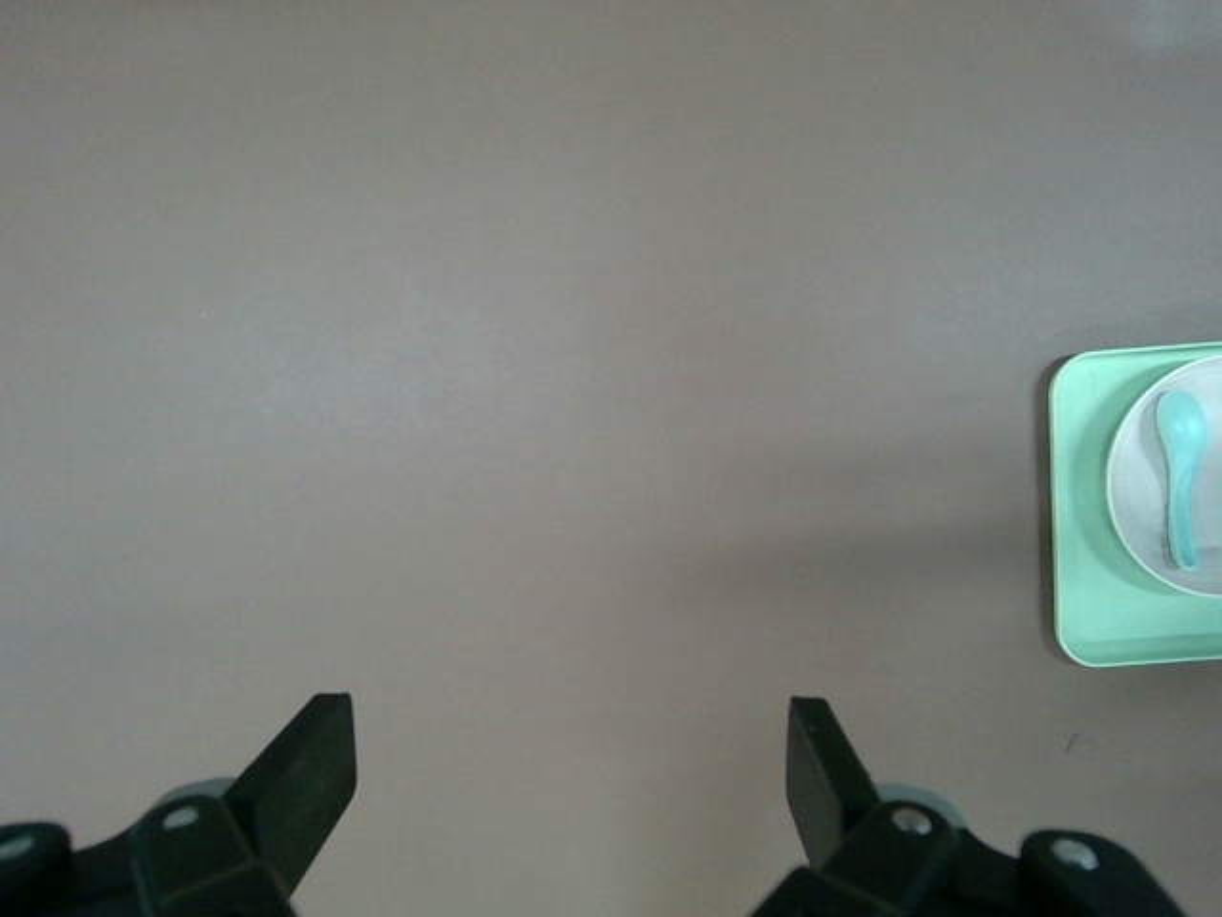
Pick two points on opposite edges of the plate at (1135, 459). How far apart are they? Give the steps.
Actual size ≈ 16.9 cm
Opposite edges: (1163, 377), (1163, 581)
Size in the image = 581 − 377 = 204 px
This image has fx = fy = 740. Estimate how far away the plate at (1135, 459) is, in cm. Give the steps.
Depth = focal length × actual size / size in the image = 740 × 16.9 / 204 = 61.3 cm
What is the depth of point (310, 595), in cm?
62.8
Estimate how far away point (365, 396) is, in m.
0.617
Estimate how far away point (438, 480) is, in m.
0.621
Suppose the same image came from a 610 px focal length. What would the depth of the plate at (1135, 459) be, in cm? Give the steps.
Depth = focal length × actual size / size in the image = 610 × 16.9 / 204 = 50.5 cm
